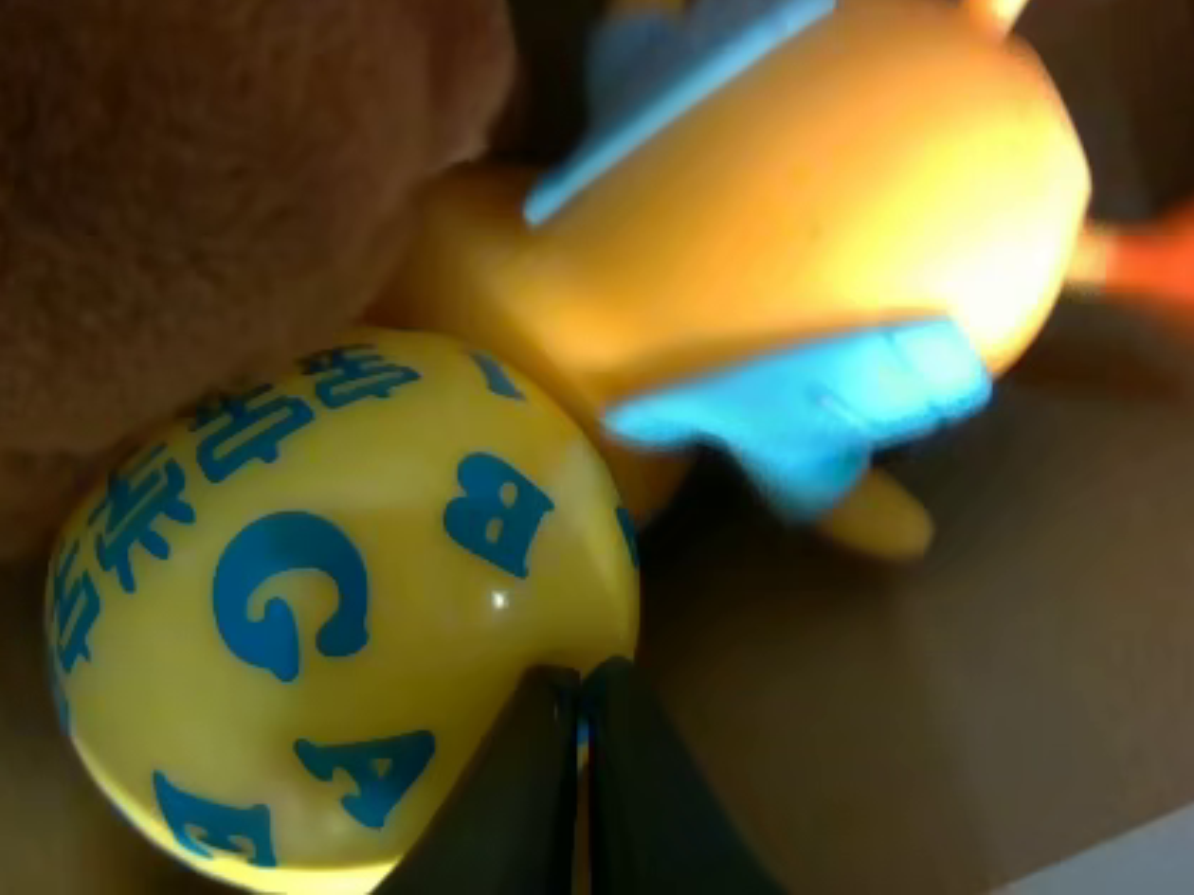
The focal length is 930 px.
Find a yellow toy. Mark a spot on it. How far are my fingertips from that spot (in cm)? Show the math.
Where the fingertips would meet: pixel (558, 712), depth ~ 9.5 cm
Yellow toy: pixel (348, 552), depth ~ 8.8 cm
Ahead = object depth - fingertip depth = 8.8 - 9.5 = -0.7 cm
Right of the fingertips ~ -2.0 cm
Down from the fingertips ~ -1.8 cm
Straight-line distance = sqrt(ahead**2 + right**2 + down**2) = sqrt((-0.7)**2 + (-2.0)**2 + (-1.8)**2) = 2.8 cm
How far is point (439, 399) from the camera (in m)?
0.095
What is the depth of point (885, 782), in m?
0.094
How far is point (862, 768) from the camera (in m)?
0.097
